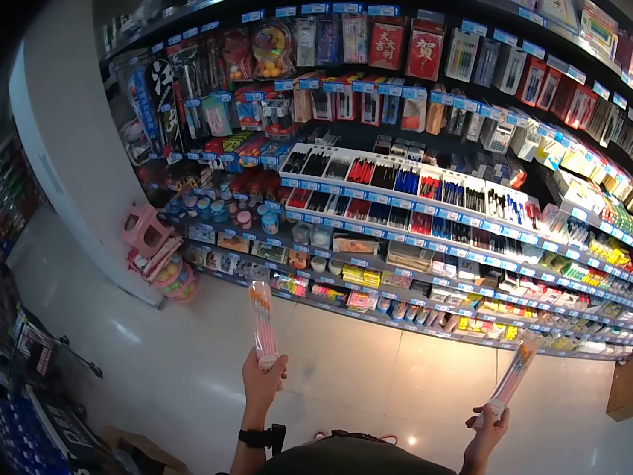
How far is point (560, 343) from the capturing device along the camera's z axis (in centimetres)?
130.2

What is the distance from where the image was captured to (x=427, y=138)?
1.30 m

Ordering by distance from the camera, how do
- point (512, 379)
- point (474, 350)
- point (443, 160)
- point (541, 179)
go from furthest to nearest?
point (474, 350)
point (443, 160)
point (541, 179)
point (512, 379)

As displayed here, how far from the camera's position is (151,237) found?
1.81 m

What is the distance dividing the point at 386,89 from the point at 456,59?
1.023 feet

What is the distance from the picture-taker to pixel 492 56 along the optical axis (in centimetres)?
64.5

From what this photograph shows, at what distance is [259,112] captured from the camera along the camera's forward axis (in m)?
1.21

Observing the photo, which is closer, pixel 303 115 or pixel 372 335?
pixel 303 115

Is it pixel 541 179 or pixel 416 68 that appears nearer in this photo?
pixel 416 68

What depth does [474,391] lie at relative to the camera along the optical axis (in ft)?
5.13

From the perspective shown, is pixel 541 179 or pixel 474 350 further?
pixel 474 350

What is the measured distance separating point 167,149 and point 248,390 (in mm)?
1824

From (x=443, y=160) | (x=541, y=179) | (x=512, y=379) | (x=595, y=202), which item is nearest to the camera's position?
(x=512, y=379)

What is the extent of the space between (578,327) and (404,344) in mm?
1456

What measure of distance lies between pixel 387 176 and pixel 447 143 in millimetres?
498

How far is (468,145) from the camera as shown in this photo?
3.865 feet

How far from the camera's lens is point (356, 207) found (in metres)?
1.28

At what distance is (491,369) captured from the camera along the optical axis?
1547 mm

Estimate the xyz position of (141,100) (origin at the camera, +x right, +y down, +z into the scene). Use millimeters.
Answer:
(-1320, -1012, 1414)

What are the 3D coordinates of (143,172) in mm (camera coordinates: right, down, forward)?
(-1404, -538, 1720)

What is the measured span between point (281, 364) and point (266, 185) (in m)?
1.25

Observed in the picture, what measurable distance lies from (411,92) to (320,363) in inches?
67.82

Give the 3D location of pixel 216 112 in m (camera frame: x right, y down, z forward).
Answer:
(-0.570, -0.686, 1.259)
